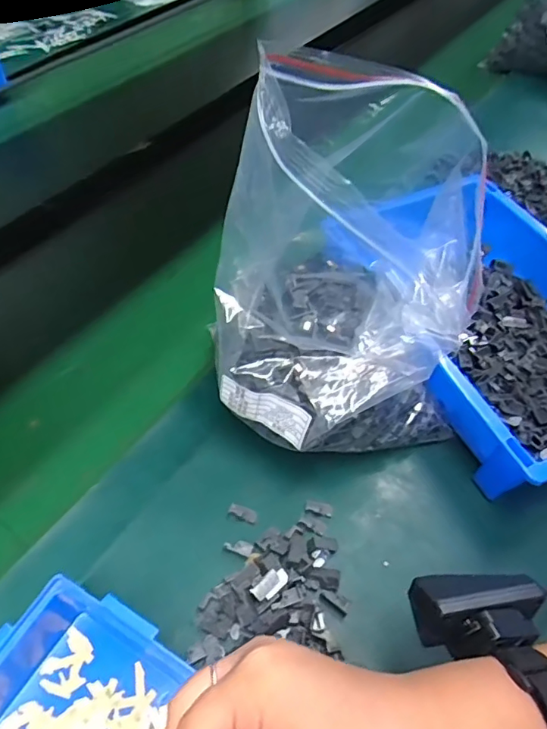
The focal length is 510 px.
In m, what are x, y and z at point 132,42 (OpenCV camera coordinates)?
(-0.263, -0.601, 0.960)

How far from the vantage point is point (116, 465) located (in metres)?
0.419

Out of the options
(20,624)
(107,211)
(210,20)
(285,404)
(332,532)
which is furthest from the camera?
(210,20)

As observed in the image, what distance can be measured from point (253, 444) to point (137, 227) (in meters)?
0.358

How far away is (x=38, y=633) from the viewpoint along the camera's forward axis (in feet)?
1.131

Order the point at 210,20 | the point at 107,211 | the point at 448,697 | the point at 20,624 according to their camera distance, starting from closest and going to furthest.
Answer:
1. the point at 448,697
2. the point at 20,624
3. the point at 107,211
4. the point at 210,20

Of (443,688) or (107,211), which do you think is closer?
(443,688)

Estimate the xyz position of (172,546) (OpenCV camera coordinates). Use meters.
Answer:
(-0.076, 0.137, 0.387)

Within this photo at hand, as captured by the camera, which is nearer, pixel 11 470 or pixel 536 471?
pixel 536 471

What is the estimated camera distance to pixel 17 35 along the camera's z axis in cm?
95.6

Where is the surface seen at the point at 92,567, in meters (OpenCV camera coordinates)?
(-0.133, 0.148, 0.376)

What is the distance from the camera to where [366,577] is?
1.253 feet

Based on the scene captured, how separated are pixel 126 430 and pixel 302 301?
194 mm

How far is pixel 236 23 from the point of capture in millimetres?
1106

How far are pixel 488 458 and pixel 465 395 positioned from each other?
2.42 inches

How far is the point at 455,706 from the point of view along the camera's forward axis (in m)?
0.228

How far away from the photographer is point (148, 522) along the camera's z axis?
39.6cm

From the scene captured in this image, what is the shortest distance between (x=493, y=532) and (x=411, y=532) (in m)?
0.068

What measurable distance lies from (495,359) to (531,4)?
805 mm

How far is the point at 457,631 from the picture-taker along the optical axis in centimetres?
27.4

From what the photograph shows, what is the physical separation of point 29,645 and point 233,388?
217 mm

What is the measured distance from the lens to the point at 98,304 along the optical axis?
0.643m

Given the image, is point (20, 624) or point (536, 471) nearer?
point (20, 624)
